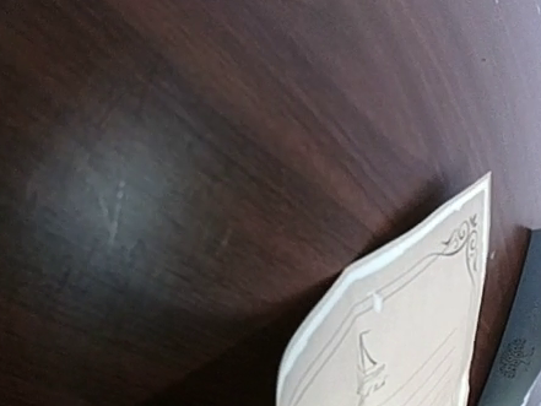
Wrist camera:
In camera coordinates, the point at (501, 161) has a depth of 21 cm.
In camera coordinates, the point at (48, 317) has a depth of 6 cm.
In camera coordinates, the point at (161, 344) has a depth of 8 cm.
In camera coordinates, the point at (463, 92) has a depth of 17 cm.
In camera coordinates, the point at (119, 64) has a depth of 7 cm.
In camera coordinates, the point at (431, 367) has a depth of 17 cm.
